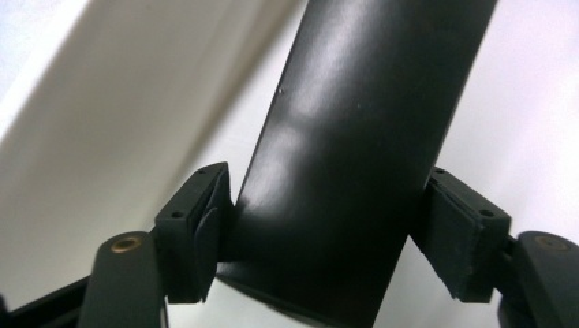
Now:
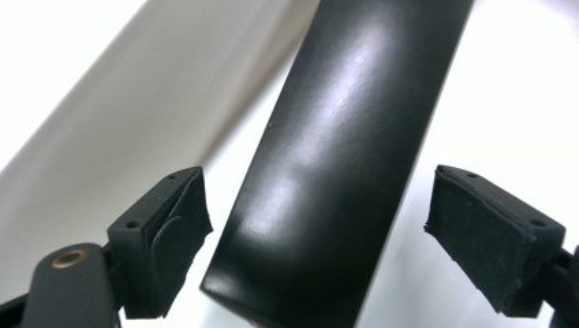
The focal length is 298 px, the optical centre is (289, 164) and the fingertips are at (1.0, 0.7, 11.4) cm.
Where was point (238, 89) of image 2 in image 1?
[235, 57]
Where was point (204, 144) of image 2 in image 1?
[201, 122]
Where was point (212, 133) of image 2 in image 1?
[209, 109]
